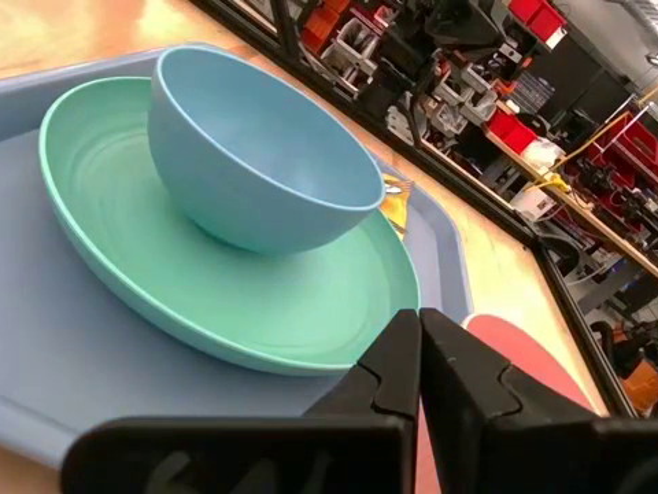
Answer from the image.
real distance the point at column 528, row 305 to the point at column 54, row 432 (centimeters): 51
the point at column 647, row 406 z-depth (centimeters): 224
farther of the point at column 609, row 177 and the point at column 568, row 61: point at column 568, row 61
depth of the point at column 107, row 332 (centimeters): 22
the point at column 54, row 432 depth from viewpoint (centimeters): 17
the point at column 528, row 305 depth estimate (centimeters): 54
